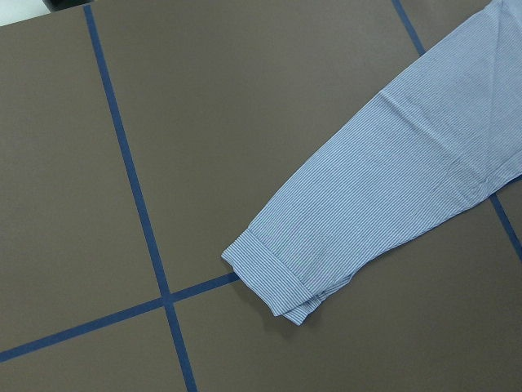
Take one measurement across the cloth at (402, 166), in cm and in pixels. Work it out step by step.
Physical size ≈ 16.5 cm
Opposite edges: (358, 112), (444, 219)
Size in the image = √((444 - 358)² + (219 - 112)²) = 137 px
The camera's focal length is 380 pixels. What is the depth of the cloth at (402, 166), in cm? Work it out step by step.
Distance from the camera = focal length · physical size / size in the image = 380 · 16.5 / 137 = 45.8 cm
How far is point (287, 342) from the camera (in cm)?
40.9
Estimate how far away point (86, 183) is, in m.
0.44
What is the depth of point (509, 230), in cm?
44.6
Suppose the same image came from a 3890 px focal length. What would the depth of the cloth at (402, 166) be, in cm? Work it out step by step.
Distance from the camera = focal length · physical size / size in the image = 3890 · 16.5 / 137 = 468.5 cm
